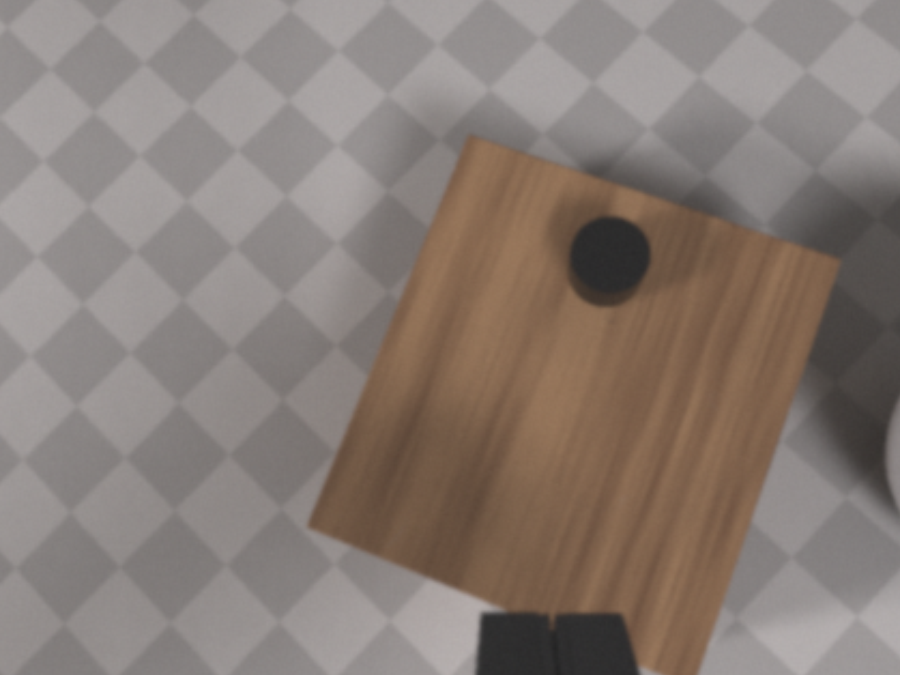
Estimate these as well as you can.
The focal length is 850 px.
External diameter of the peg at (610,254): 2 cm
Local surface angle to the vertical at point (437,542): 90 deg
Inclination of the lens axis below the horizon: 76 deg
